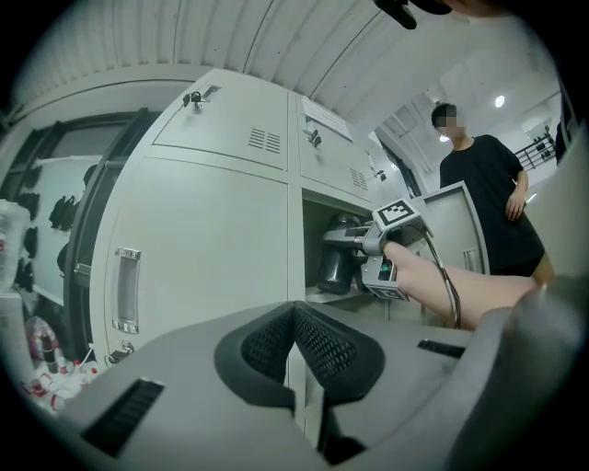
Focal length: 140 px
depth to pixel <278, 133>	0.292 m
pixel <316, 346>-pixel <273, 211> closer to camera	Pixel <316, 346>
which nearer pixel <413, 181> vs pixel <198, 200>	Pixel <198, 200>
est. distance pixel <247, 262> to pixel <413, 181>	5.500 m
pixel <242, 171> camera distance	0.225 m
